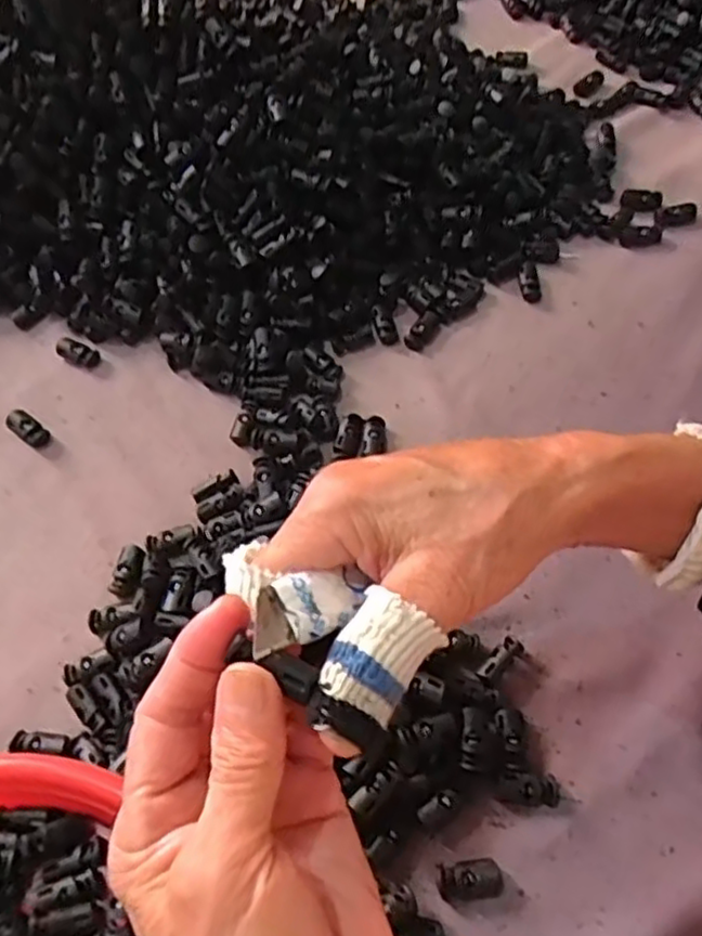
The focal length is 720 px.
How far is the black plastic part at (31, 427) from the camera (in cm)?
43.7
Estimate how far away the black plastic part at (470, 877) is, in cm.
31.7
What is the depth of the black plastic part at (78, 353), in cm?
46.6
